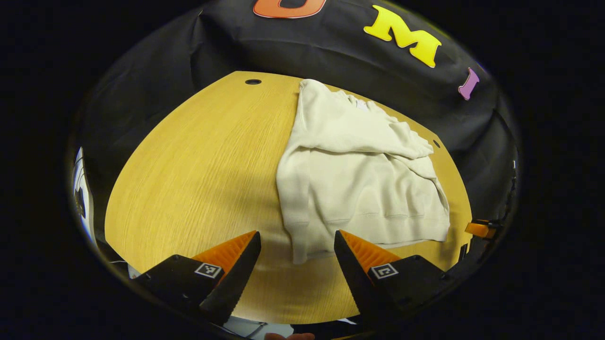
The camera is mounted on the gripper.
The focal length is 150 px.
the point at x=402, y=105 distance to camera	0.509 m
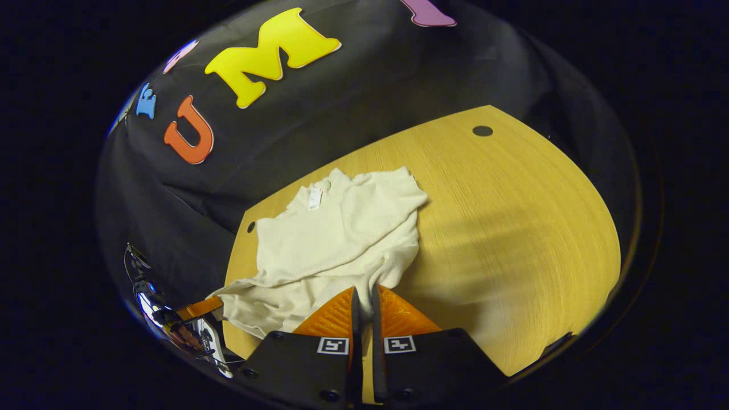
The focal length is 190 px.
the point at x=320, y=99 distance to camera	0.411 m
